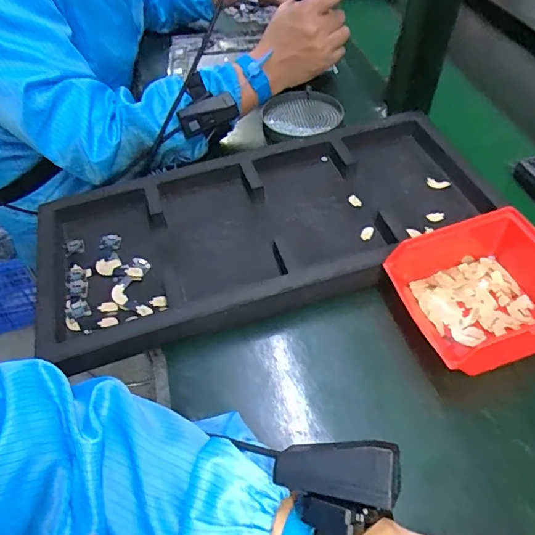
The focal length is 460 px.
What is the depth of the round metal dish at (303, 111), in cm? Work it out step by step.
Opposite edges: (262, 122), (341, 104)
Physical size ≈ 11.9 cm
Apparent size = √((341 − 262)² + (122 − 104)²) = 81 px
Distance from the camera = focal length × physical size / apparent size = 460 × 11.9 / 81 = 67.6 cm
